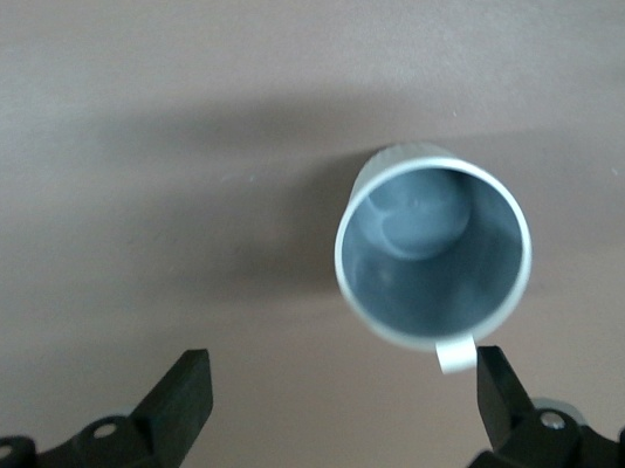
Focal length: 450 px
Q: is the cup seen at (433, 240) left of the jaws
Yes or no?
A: No
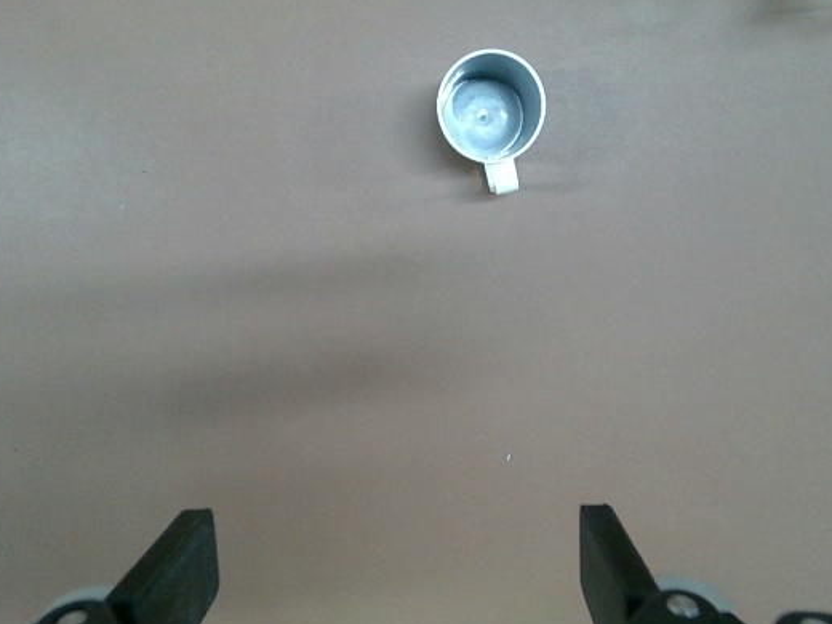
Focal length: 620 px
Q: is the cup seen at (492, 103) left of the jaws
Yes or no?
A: No
